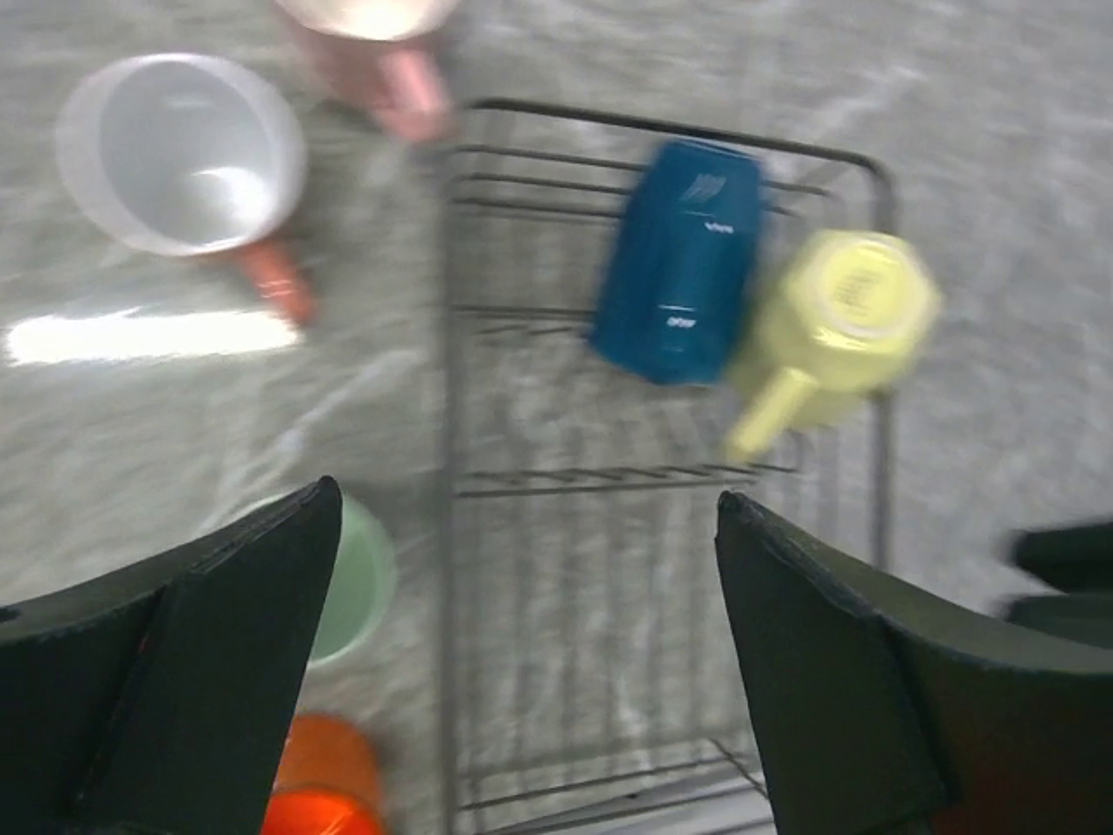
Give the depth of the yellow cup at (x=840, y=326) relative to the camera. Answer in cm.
29.3 centimeters

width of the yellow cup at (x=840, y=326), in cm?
6.6 centimeters

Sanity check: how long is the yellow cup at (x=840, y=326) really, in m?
0.127 meters

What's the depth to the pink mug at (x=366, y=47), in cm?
29.4 centimeters

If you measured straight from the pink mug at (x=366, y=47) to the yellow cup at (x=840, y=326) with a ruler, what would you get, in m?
0.239 meters

